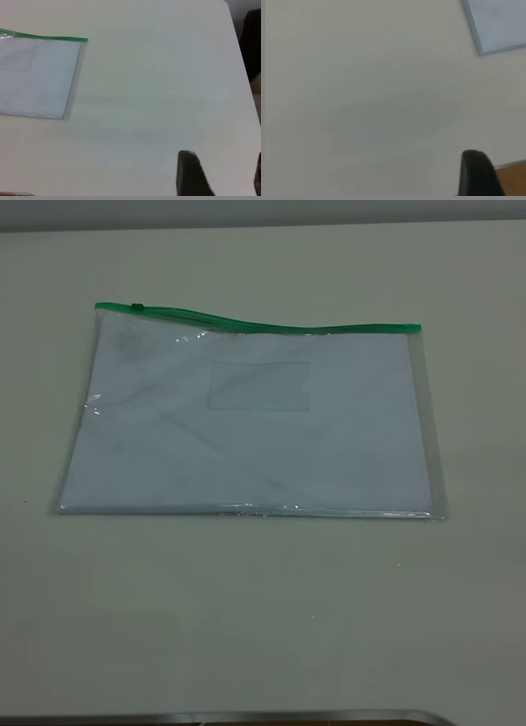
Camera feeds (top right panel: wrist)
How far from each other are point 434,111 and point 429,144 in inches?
1.88

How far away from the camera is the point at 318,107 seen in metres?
0.52

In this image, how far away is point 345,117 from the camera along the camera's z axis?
513mm

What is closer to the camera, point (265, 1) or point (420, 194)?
point (420, 194)

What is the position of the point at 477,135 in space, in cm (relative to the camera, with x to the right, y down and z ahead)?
(11.0, 5.0, 49.1)

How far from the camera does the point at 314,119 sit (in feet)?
1.69

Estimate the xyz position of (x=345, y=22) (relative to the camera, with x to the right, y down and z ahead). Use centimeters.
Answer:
(-7.9, -12.1, 57.9)

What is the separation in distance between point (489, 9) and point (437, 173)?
10.63 inches

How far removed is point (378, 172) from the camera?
0.48 m

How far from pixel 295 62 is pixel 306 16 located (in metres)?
0.08

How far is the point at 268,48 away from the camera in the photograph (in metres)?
0.57

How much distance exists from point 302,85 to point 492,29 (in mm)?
297

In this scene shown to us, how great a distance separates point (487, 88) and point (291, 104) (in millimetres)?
281

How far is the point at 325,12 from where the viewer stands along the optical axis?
58.8 cm

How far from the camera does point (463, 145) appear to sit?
0.49m

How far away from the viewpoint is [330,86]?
1.753 ft

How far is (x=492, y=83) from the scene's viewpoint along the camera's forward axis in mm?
519

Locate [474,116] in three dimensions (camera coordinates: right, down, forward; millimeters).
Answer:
(109, 25, 502)

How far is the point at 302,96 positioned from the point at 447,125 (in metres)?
0.21
